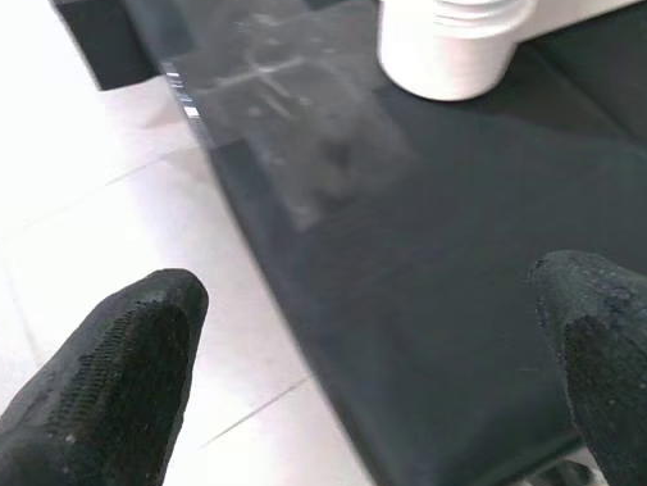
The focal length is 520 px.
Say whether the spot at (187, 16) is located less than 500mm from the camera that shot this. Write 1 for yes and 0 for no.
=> 1
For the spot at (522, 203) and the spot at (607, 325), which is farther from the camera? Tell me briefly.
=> Probably the spot at (522, 203).
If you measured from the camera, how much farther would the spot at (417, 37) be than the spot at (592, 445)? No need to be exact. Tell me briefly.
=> Estimated 140mm.
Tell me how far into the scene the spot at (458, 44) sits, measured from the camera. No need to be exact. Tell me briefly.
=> Somewhere near 213mm.
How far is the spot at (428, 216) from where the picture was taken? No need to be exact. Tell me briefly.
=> Roughly 220mm from the viewpoint.
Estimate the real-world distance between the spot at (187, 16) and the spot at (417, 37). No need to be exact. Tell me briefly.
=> About 142mm, straight-line.
